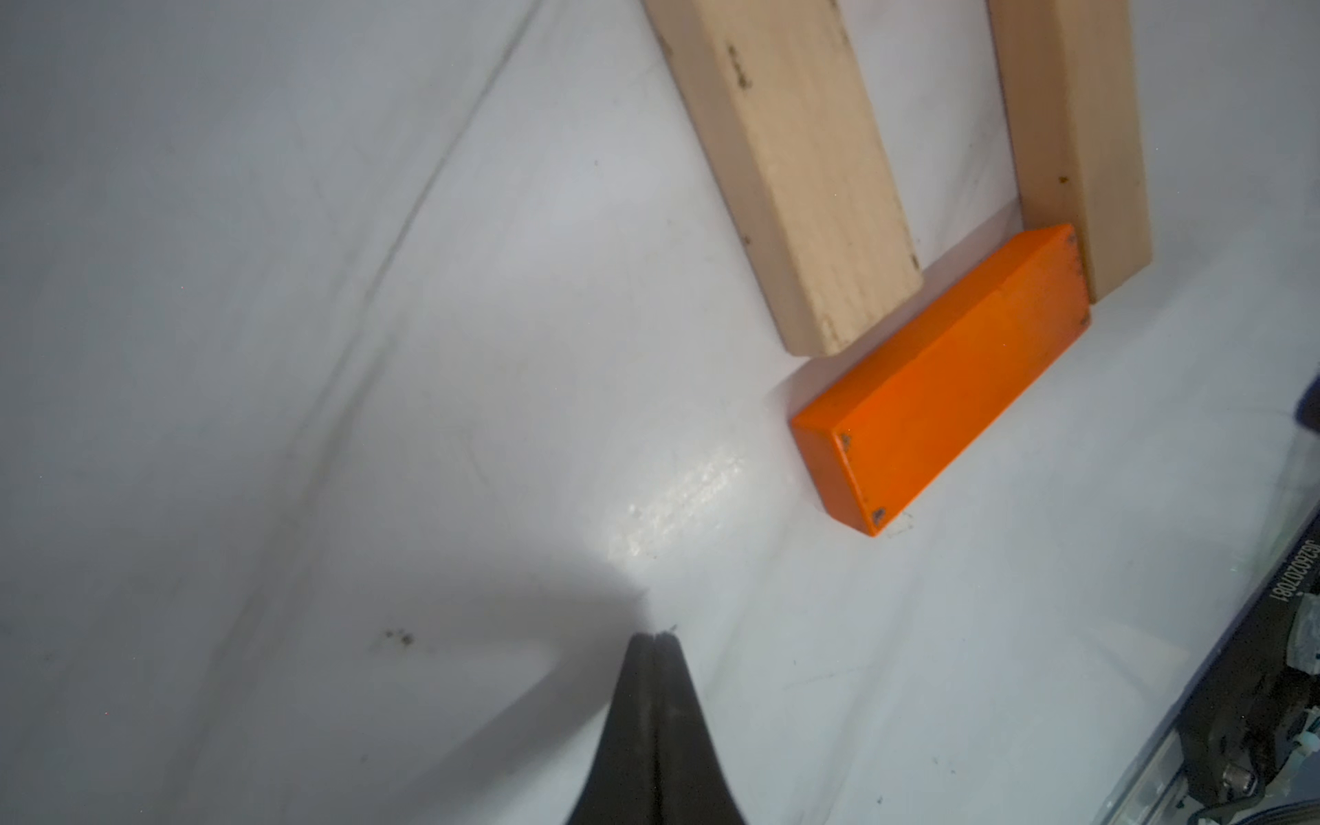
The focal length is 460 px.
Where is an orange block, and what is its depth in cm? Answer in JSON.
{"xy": [887, 427], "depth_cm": 10.1}
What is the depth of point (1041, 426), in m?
0.14
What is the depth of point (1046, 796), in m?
0.17
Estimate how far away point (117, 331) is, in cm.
6.3
